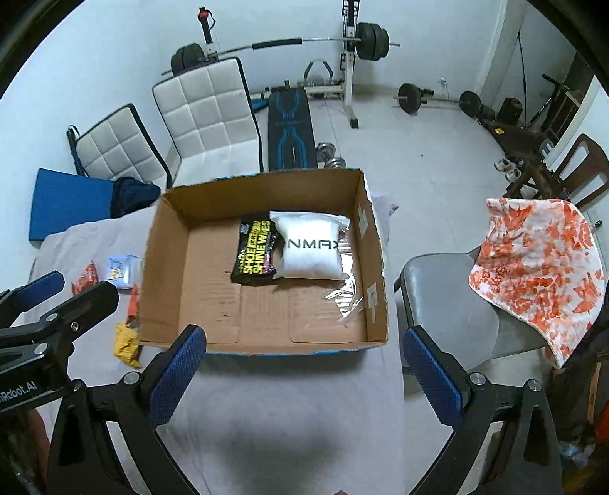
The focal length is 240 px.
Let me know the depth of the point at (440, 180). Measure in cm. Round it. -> Roughly 138 centimeters
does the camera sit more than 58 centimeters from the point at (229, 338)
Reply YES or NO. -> NO
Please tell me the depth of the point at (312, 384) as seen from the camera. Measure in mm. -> Roughly 319 millimeters
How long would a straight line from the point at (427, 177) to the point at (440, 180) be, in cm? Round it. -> Roughly 10 centimeters
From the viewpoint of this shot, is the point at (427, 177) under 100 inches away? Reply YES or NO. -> YES
